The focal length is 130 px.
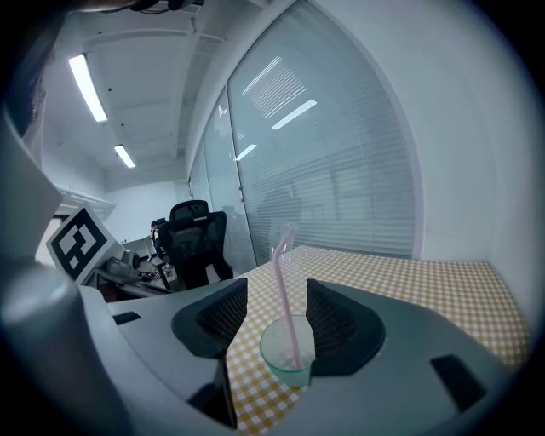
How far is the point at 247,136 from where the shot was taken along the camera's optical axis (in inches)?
34.46

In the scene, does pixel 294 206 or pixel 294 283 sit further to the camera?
pixel 294 206

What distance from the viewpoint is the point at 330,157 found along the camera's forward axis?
0.479 meters

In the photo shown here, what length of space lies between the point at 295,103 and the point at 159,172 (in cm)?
494.2

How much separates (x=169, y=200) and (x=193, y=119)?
2.713 meters

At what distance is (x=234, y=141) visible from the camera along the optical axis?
1.031 m

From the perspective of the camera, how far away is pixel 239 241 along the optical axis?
132.9cm

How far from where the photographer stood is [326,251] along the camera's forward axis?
0.534 metres

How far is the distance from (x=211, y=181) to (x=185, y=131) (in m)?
2.564

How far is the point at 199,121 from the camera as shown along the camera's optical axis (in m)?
1.796

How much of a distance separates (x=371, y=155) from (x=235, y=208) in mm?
1143

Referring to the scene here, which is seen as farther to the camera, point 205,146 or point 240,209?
point 205,146

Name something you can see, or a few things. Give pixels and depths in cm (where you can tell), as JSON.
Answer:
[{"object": "pink bent straw", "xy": [283, 289], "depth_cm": 16.1}, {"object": "clear plastic cup", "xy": [288, 351]}]

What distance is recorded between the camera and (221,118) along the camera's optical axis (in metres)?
1.157

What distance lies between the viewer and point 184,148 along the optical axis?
133.21 inches

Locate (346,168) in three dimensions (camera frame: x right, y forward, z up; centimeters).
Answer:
(27.9, 44.4, 18.8)

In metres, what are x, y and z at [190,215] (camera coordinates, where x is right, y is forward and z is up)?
(-0.575, 0.798, 0.006)

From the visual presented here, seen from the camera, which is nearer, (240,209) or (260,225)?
(260,225)
